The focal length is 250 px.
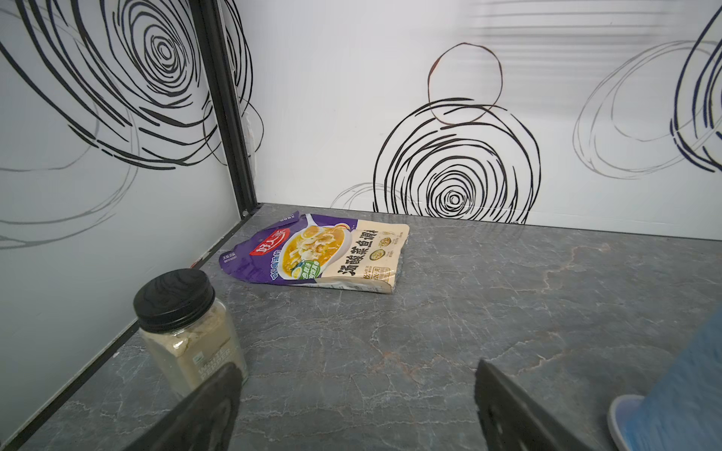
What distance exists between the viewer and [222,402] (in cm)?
8.1

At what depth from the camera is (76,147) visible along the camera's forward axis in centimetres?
26.1

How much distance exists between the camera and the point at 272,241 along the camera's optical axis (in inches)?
15.19

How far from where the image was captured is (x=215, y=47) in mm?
417

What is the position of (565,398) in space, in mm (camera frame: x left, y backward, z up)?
(-178, -216, -137)

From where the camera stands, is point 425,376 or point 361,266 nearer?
point 425,376

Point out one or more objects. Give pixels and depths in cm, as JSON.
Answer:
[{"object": "dark-lidded spice jar", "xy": [187, 323], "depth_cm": 15.8}, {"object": "purple seasoning packet", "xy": [316, 251], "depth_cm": 34.4}]

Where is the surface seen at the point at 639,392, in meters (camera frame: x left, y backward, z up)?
(-0.248, -0.222, -0.136)

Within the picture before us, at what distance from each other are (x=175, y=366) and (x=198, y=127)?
14.83 inches

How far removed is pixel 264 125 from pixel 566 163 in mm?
571

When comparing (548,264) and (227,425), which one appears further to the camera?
(548,264)

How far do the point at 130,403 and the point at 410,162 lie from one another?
481 millimetres

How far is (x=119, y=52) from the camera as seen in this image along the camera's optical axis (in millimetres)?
296

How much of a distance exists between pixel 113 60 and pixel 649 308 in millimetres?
687

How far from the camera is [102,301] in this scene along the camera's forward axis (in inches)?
11.49

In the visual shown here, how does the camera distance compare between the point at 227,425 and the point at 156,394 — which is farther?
the point at 156,394

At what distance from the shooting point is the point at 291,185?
547 millimetres

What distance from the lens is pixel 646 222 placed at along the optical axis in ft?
1.549
